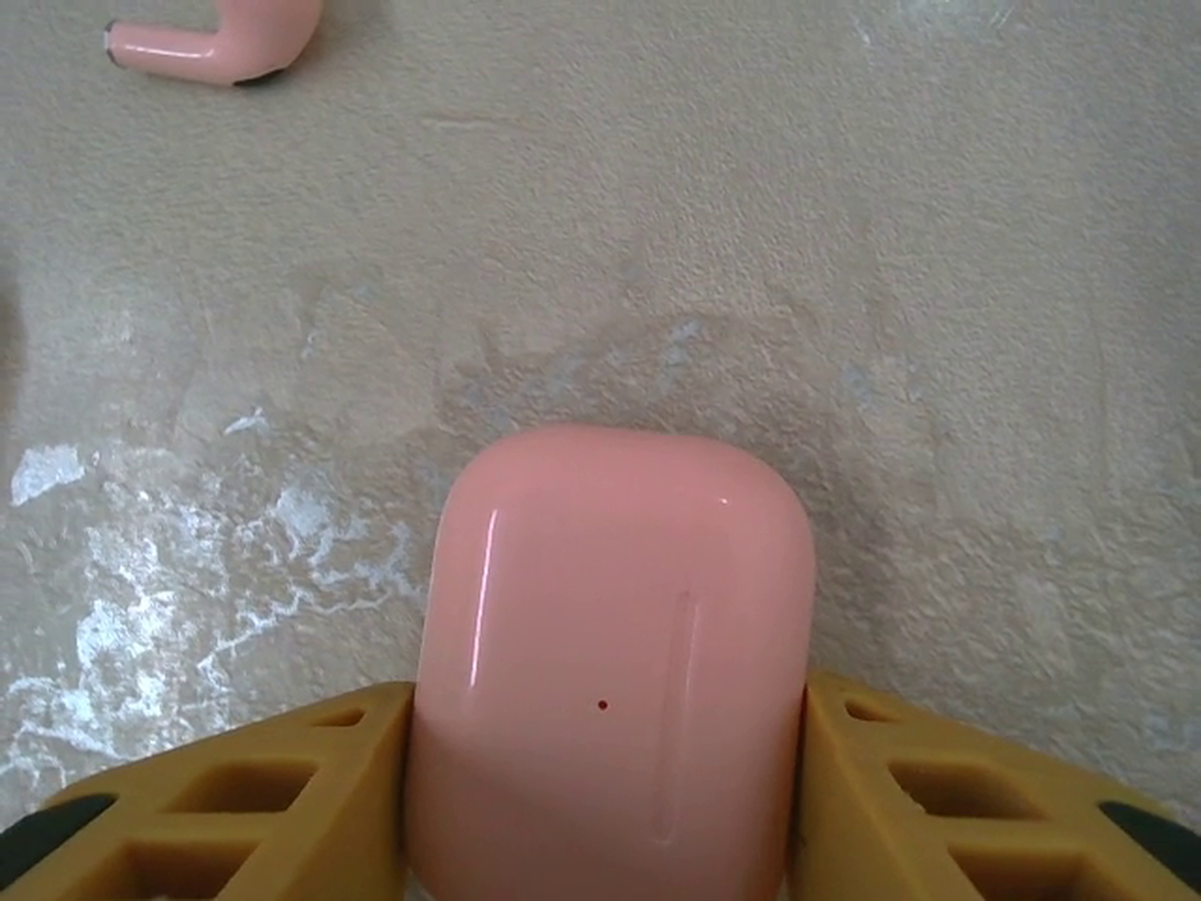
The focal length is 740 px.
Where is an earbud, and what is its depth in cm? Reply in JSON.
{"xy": [207, 38], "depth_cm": 10.4}
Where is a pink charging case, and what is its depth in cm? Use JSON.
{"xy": [610, 639], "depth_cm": 7.8}
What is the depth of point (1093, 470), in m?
0.097
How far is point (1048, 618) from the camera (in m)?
0.095
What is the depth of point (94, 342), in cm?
10.7
